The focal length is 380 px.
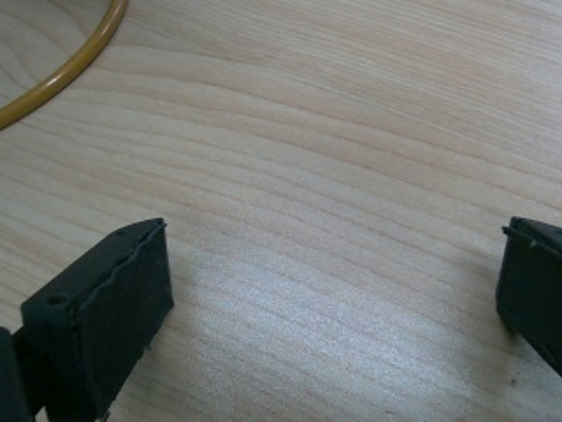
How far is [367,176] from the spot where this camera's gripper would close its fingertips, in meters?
0.022

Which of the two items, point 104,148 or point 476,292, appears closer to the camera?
point 476,292

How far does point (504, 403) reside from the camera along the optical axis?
8.5 cm

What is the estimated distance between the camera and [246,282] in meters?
0.102

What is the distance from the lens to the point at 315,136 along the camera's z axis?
0.401ft

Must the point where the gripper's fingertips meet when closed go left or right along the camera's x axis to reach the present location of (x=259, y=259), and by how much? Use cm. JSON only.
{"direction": "left", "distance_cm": 2.1}

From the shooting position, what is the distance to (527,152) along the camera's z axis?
0.115 m

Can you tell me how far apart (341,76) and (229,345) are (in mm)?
96

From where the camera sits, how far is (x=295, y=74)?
135 mm

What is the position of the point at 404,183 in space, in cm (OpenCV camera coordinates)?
(3.7, -0.8, 11.3)

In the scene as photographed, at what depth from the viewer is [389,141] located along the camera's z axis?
0.394 ft

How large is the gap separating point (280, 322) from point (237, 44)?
0.337 ft

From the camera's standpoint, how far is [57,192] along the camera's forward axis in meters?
0.118

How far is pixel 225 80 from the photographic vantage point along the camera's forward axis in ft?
0.444

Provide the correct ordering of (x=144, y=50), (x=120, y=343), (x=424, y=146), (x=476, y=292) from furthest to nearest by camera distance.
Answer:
1. (x=144, y=50)
2. (x=424, y=146)
3. (x=476, y=292)
4. (x=120, y=343)

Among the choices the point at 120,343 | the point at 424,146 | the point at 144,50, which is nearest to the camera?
the point at 120,343

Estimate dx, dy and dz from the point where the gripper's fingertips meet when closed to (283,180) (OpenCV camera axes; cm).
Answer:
(-1.4, -1.8, 0.4)

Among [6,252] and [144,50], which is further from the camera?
[144,50]

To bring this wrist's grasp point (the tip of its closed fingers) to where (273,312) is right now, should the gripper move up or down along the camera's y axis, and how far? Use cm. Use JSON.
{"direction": "down", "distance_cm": 1.7}

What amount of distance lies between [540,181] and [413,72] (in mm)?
55

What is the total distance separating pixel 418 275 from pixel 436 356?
2.1cm

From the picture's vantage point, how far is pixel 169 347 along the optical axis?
0.096 meters

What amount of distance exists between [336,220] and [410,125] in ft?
0.140

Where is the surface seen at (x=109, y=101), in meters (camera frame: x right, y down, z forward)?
(-0.059, -0.038, 0.134)

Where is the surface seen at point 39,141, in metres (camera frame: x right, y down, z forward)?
(-0.078, -0.023, 0.127)

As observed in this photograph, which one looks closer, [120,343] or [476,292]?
[120,343]
